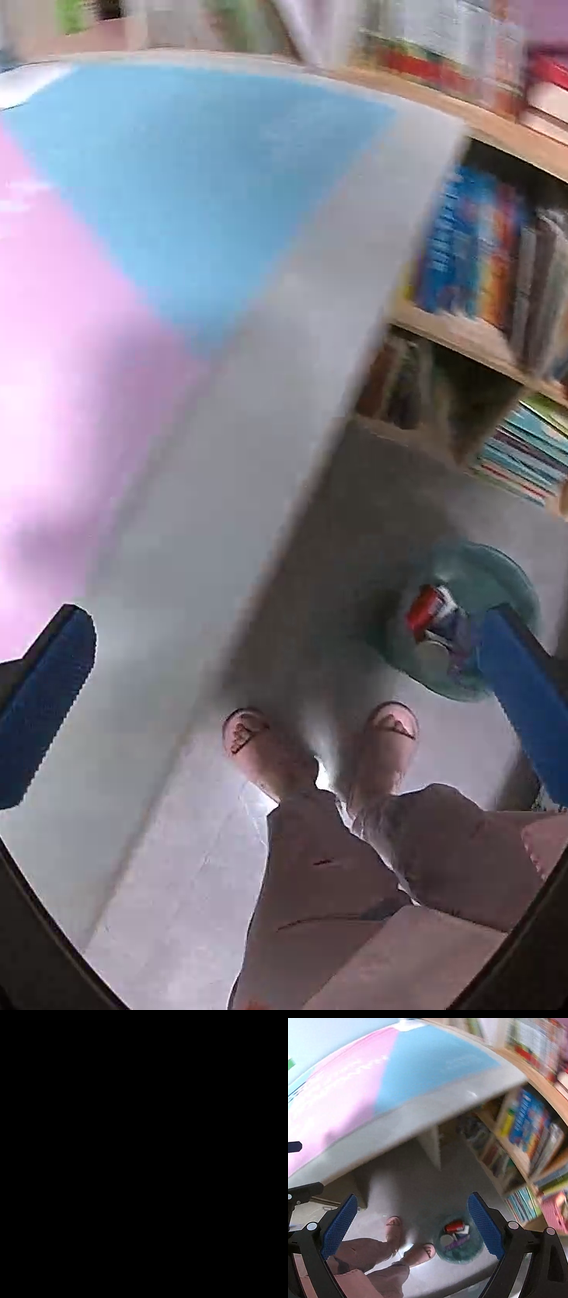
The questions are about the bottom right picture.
Relative to the camera, the grey floor at pixel (x=423, y=1191) sits at a depth of 965 mm.
Relative to the camera, the teal bin at pixel (x=472, y=1252) sits at a depth of 602 mm.
Relative to the camera, pixel (x=462, y=1100) sits at a depth of 275 mm.
Relative to the camera, pixel (x=431, y=1278) sits at a depth of 734 mm.
Relative to the camera, pixel (x=359, y=1070) sits at a depth of 359 mm.
Relative to the camera, pixel (x=316, y=1082) sits at a depth of 385 mm.
The depth of pixel (x=426, y=1040) is 392 mm.
